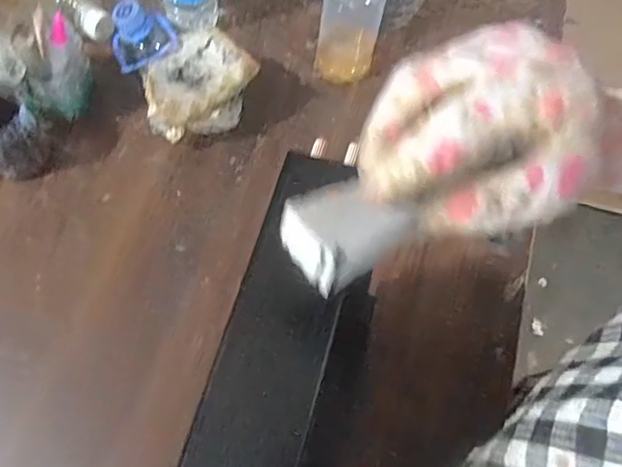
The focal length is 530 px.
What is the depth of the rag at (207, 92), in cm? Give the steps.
Opposite edges: (141, 74), (257, 74)
Real span ≈ 12.6 cm
Apparent span = 257 − 141 = 116 px
Depth = focal length × real span ÷ apparent span = 530 × 12.6 ÷ 116 = 57.6 cm
